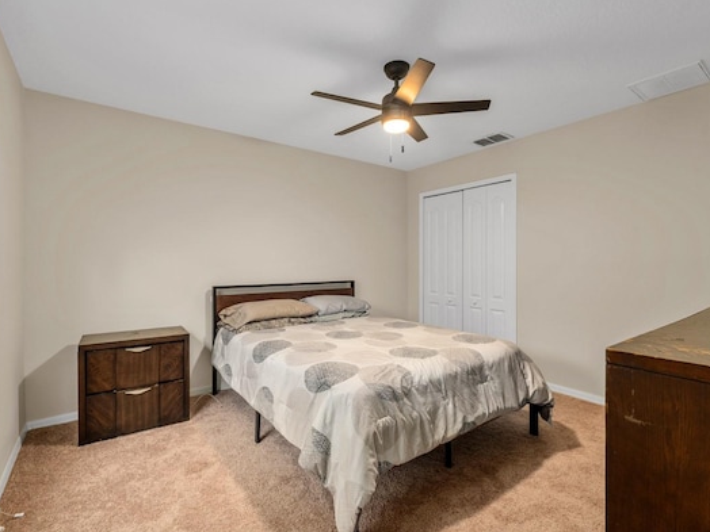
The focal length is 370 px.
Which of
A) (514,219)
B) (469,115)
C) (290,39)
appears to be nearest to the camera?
(290,39)

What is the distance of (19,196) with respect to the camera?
255 cm

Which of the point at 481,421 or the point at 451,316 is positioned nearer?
the point at 481,421

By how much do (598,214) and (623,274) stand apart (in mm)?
559

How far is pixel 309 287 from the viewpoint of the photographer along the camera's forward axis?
164 inches

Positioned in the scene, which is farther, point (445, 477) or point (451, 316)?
point (451, 316)

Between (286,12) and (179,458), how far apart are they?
2715mm

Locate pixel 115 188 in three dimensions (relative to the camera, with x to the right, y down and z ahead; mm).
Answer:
(-2000, -647, 3090)

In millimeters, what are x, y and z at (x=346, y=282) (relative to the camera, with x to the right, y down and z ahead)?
(-108, 193, 4482)

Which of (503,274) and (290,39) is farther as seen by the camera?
(503,274)

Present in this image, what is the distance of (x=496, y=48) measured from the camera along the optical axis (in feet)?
7.37

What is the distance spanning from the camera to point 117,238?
3098 mm

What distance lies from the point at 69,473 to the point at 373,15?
123 inches

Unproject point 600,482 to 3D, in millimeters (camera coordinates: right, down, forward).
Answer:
(1392, 1227, 2143)

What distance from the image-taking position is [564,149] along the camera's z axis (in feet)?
11.6

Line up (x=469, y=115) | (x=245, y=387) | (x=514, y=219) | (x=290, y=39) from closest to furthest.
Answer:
1. (x=290, y=39)
2. (x=245, y=387)
3. (x=469, y=115)
4. (x=514, y=219)

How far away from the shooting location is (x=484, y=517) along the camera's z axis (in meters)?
1.87

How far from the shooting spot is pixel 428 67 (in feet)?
6.41

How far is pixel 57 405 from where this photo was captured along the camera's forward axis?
288 cm

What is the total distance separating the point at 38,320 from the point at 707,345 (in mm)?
3769

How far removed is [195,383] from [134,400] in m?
0.81

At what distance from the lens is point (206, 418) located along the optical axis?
9.79 feet

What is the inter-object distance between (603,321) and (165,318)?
12.7 ft
